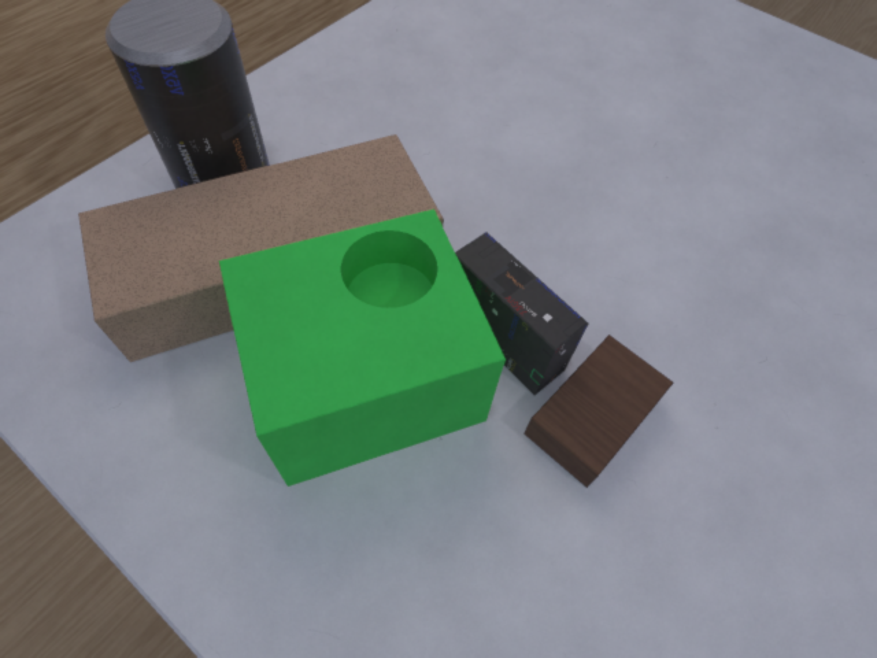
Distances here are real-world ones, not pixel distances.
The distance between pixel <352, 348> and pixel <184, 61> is 17.9 centimeters.
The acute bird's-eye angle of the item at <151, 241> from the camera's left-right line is 23 degrees.
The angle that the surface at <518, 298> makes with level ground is 0 degrees.
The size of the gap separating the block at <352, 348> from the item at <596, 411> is 2.2 centimeters.
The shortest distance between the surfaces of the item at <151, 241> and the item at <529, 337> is 2.8 centimeters.
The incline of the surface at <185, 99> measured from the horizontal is 90 degrees.
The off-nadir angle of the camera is 31 degrees.
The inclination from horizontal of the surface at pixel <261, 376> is 0 degrees.
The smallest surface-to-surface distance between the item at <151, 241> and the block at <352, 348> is 0.8 centimeters.
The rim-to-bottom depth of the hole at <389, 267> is 2.8 centimeters.
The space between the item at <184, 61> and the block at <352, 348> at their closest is 9.9 centimeters.
